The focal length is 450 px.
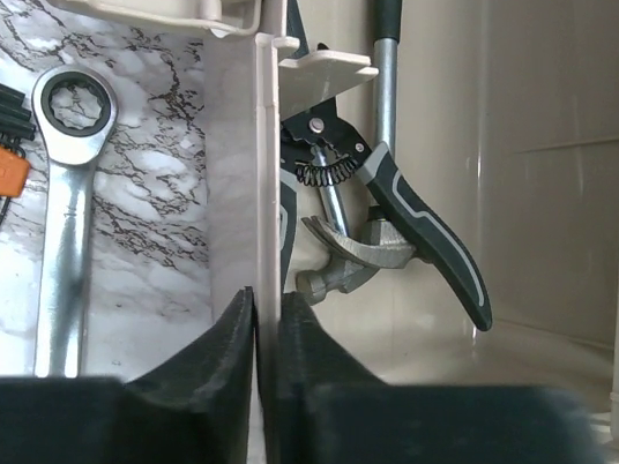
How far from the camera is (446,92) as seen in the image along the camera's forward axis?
0.934 ft

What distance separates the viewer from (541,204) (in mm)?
259

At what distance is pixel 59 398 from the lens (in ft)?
0.103

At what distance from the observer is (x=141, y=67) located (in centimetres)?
20.3

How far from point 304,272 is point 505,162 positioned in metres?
0.144

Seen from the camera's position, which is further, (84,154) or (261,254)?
(84,154)

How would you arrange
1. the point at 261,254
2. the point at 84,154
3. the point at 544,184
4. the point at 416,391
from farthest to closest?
the point at 544,184 → the point at 84,154 → the point at 261,254 → the point at 416,391

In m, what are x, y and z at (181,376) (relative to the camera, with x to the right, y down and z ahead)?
(-0.023, 0.026, 0.078)

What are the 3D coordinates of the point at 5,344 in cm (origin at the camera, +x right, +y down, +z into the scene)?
(-12.6, 4.6, 17.9)

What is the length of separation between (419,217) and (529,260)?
8.7 cm

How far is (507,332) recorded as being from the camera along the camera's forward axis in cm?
27.6

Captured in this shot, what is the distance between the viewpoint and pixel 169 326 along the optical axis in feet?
0.695

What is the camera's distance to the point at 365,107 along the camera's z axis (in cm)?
25.8

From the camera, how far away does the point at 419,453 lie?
30 millimetres

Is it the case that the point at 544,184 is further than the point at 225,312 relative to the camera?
Yes

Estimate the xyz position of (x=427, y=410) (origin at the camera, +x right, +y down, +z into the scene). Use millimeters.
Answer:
(8, 13, 32)

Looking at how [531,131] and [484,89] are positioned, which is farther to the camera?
[484,89]

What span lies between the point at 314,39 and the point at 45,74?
0.437ft

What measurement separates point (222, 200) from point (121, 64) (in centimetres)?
8.2

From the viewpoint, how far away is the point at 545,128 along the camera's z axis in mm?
257

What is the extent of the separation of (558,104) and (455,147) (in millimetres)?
60

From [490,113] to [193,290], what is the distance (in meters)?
0.212

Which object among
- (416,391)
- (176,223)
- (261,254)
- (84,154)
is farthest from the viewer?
(176,223)
